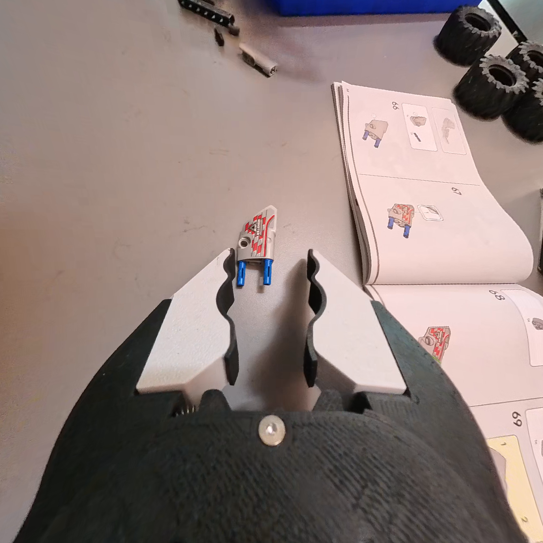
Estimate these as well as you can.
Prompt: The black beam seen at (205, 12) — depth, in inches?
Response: 8.4 inches

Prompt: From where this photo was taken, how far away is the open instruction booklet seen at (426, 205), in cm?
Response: 17.8 centimetres

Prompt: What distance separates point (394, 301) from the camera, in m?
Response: 0.150 metres

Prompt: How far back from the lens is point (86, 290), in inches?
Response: 5.4 inches

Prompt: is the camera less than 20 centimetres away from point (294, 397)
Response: Yes

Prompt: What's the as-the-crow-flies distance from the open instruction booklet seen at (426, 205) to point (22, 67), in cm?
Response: 33.0 centimetres

